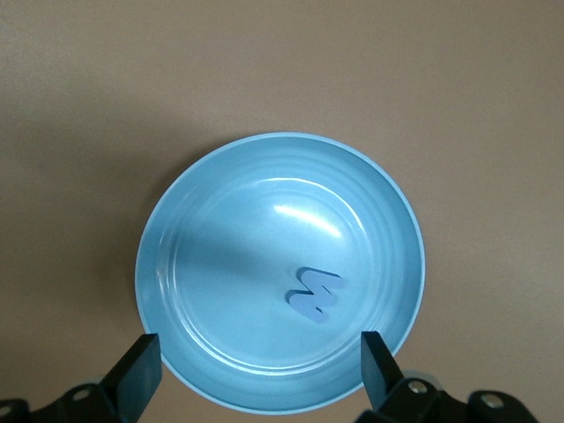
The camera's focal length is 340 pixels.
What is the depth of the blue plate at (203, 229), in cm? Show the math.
Physical size ~ 19.4 cm
Edge pixels: (174, 374), (383, 171)
Size in pixels = sqrt((383 - 174)**2 + (374 - 171)**2) = 291 px
Distance = focal length * physical size / size in pixels = 340 * 19.4 / 291 = 22.7 cm
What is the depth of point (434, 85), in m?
0.25
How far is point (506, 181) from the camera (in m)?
0.27
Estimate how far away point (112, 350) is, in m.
0.24
